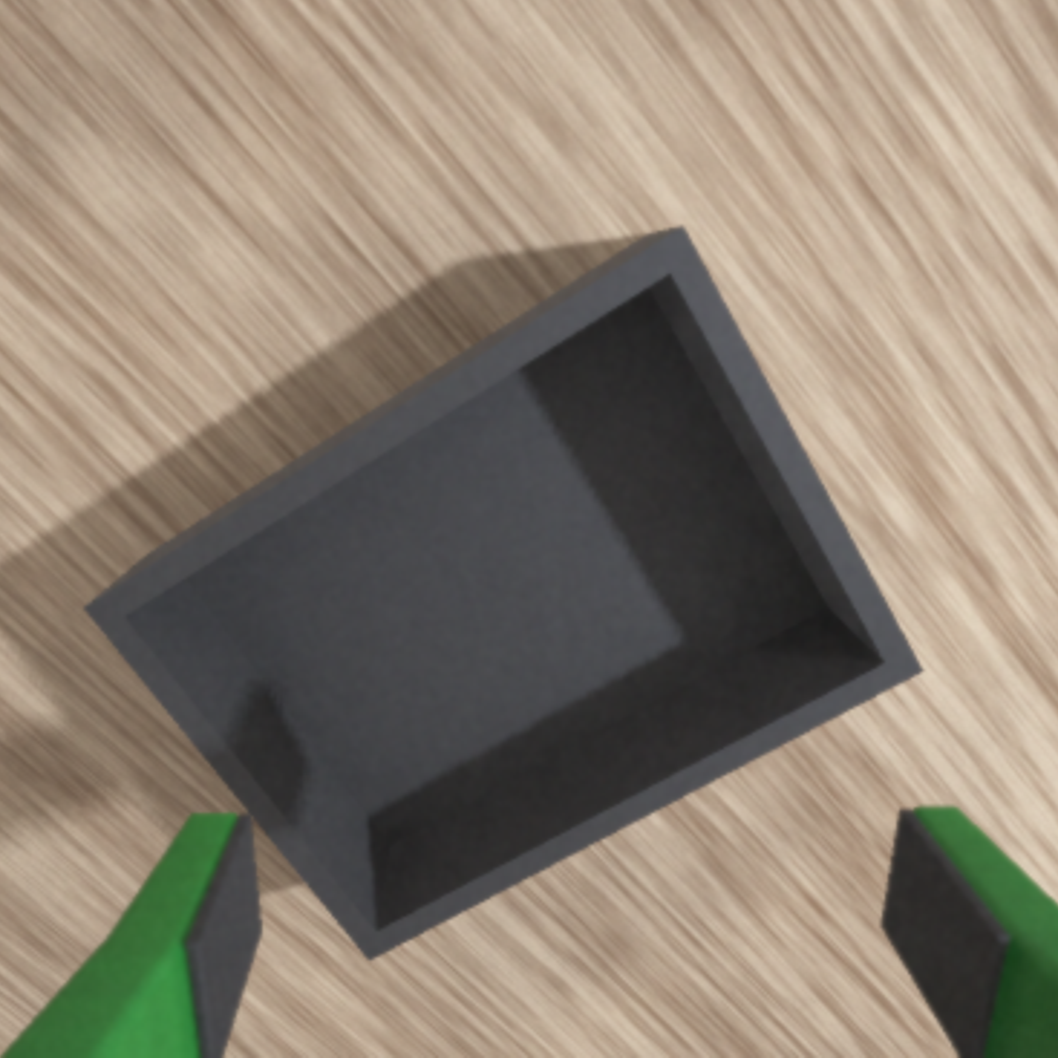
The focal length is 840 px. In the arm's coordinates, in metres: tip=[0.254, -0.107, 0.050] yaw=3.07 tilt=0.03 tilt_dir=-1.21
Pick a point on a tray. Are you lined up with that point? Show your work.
Tray: pixel (514, 603)
Where the gripper would land: (535, 611)
Offset right in the picture ≈ -0.004 m
Offset up in the picture ≈ 0.002 m
Picture right, in the arm's axes = (cos(yaw), sin(yaw)) = (cos(3.07), sin(3.07)) = (-0.997, 0.072)
Picture up, in the arm's axes = (-sin(yaw), cos(yaw)) = (-0.072, -0.997)
Move = offset right × picture right + offset up × picture up = -0.004 × (-0.997, 0.072) + 0.002 × (-0.072, -0.997) = (0.004, -0.002) m
New position = tip + move = (0.254, -0.107) + (0.004, -0.002) = (0.258, -0.109) m
Length of the move = √(0.004² + (-0.002)²) = 0.004 m
Lined up (within 0.02 m)? 0.004 < 0.02, so yes
